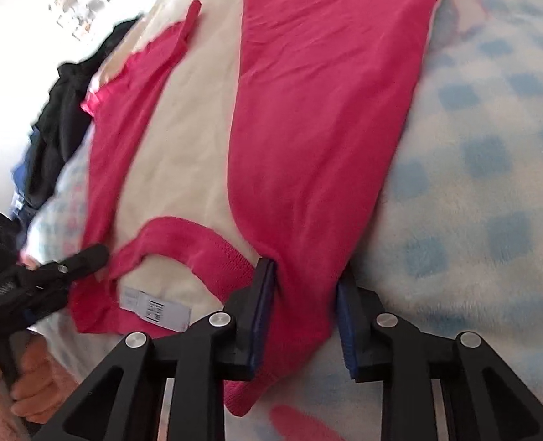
<question>Report the point-to-point distance between point 254,140 and the crimson-and-cream knit garment at 316,117.
A) 0.9 cm B) 3.8 cm C) 1.8 cm D) 0.4 cm</question>
<answer>B)</answer>
<question>Calculate the distance from point 507,10 to point 315,321.
A) 21.0 cm B) 14.3 cm</question>
<answer>A)</answer>
<question>distance camera point 238,66
A) 67.9 cm B) 36.5 cm C) 126.3 cm D) 19.6 cm</question>
<answer>D)</answer>
<question>Which is nearest the camera out of the crimson-and-cream knit garment at 316,117 and point 232,400?
A) the crimson-and-cream knit garment at 316,117 B) point 232,400</question>
<answer>B)</answer>
<question>Work out how far point 291,153 is from the camera's viewpoint.
A) 13.4 cm B) 6.5 cm</question>
<answer>A)</answer>
<question>How far does the camera sit from point 254,140?
A) 15.3 cm B) 7.8 cm C) 29.8 cm</question>
<answer>A)</answer>
<question>Give the depth of point 480,289 relative to the camera.
A) 7.6 cm B) 4.4 cm</question>
<answer>A)</answer>
